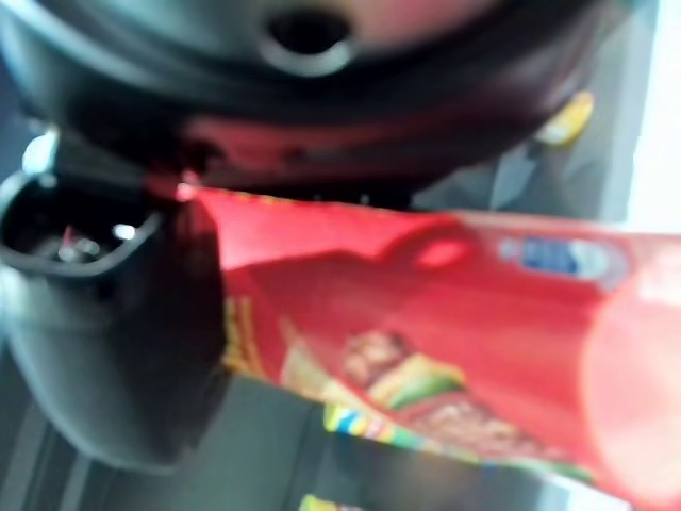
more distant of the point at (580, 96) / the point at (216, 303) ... The point at (580, 96).
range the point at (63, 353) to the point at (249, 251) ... 4.3 cm.
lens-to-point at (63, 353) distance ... 6.1 cm.
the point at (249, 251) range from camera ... 8.6 cm.
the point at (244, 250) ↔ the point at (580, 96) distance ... 46.8 cm.
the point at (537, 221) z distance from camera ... 7.6 cm.
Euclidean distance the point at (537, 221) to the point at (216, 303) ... 8.1 cm.
